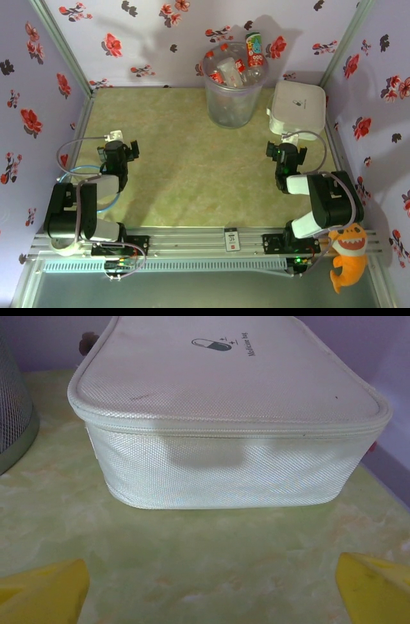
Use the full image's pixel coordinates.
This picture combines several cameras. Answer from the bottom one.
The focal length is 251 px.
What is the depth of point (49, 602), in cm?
7.3
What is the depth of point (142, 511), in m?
0.208
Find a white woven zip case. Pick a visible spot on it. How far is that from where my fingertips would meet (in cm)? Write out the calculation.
Where the fingertips would meet: pixel (211, 568), depth ≈ 9.3 cm
White woven zip case: pixel (223, 464), depth ≈ 16.9 cm
Ahead = object depth − fingertip depth = 16.9 − 9.3 = 7.6 cm
Right of the fingertips ≈ 1.0 cm
Down from the fingertips ≈ -4.1 cm
Straight-line distance = √(ahead² + right² + down²) = √(7.6² + 1.0² + (-4.1)²) = 8.7 cm
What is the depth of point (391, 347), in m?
0.283
